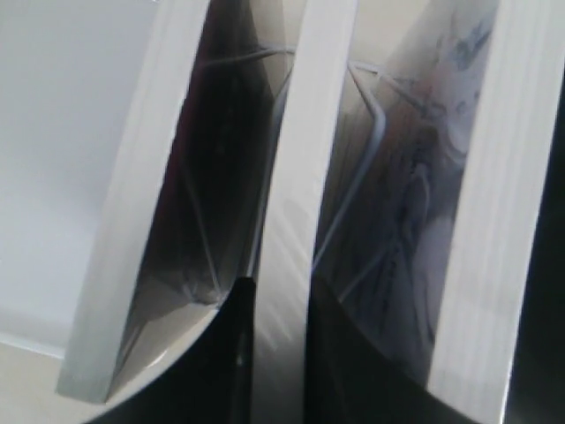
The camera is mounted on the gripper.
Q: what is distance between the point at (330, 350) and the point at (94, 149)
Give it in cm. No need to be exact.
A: 26 centimeters.
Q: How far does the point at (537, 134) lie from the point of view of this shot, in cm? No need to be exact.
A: 9 centimeters.
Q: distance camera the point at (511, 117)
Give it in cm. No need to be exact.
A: 9 centimeters.
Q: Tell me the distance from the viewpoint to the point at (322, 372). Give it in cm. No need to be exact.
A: 8 centimeters.
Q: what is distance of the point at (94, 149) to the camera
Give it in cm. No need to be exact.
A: 30 centimeters.
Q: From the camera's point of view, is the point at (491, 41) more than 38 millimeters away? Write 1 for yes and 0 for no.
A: 1
